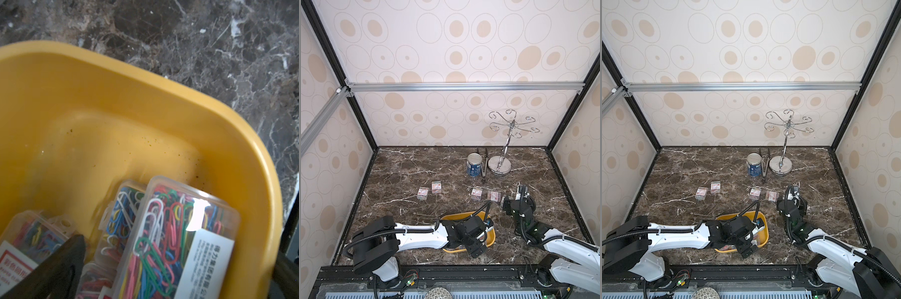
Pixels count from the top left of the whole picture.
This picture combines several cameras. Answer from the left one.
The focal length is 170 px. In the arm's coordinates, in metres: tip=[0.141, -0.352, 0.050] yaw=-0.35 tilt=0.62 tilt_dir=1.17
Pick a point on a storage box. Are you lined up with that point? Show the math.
Storage box: pixel (110, 65)
Spot straight below the gripper: (166, 243)
Error right in the image ≈ -0.027 m
Error up in the image ≈ 0.084 m
Image right, in the arm's axes = (cos(yaw), sin(yaw)) = (cos(-0.35), sin(-0.35)) = (0.939, -0.343)
Image up, in the arm's axes = (-sin(yaw), cos(yaw)) = (0.343, 0.939)
Move = error right × image right + error up × image up = -0.027 × (0.939, -0.343) + 0.084 × (0.343, 0.939) = (0.003, 0.088) m
Goal = tip + move = (0.141, -0.352) + (0.003, 0.088) = (0.144, -0.264) m
Distance to move = √(0.003² + 0.088²) = 0.088 m
Lined up (within 0.02 m)? 0.088 ≥ 0.02, so no
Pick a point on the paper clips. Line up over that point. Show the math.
Paper clips: pixel (177, 227)
Spot straight below the gripper: (166, 243)
Error right in the image ≈ 0.006 m
Error up in the image ≈ 0.011 m
Image right, in the arm's axes = (cos(yaw), sin(yaw)) = (cos(-0.35), sin(-0.35)) = (0.939, -0.343)
Image up, in the arm's axes = (-sin(yaw), cos(yaw)) = (0.343, 0.939)
Move = error right × image right + error up × image up = 0.006 × (0.939, -0.343) + 0.011 × (0.343, 0.939) = (0.009, 0.008) m
Goal = tip + move = (0.141, -0.352) + (0.009, 0.008) = (0.150, -0.344) m
Distance to move = √(0.009² + 0.008²) = 0.012 m
Lined up before the move (within 0.02 m)? 0.012 < 0.02, so yes
